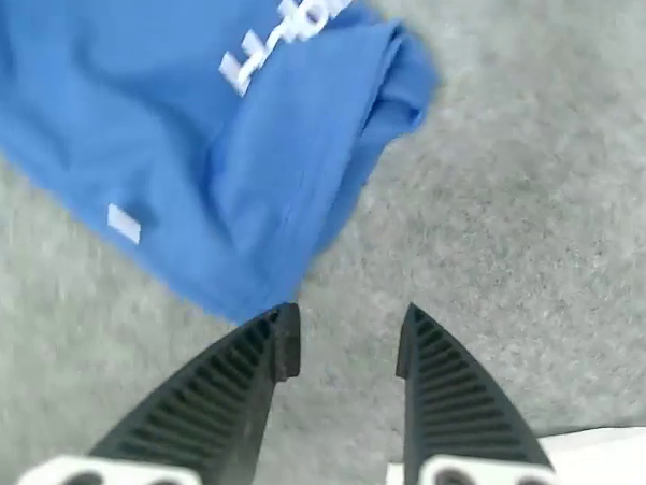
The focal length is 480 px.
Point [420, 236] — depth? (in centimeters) About 25.3 cm
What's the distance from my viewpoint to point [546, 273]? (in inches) About 10.7 in
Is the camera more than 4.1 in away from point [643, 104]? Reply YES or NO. YES
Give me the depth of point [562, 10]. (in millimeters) About 235 mm
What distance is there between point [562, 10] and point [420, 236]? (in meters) About 0.130 m
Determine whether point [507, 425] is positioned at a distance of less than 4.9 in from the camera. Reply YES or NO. YES
